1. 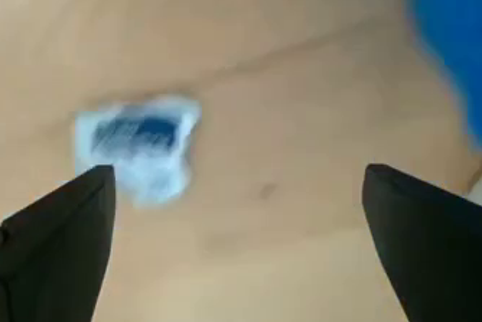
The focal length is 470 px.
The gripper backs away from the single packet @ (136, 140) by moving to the right.
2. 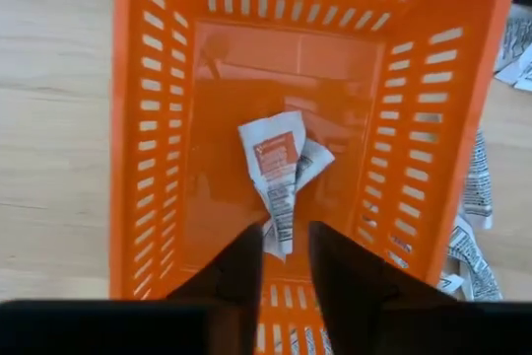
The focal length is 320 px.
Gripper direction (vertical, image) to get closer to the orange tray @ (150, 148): up.
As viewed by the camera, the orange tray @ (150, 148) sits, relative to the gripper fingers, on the left.
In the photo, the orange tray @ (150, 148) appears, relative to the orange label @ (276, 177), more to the left.
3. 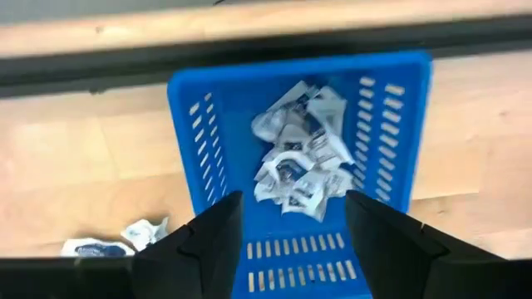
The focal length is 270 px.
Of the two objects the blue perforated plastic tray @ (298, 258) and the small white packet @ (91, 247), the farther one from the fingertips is the small white packet.
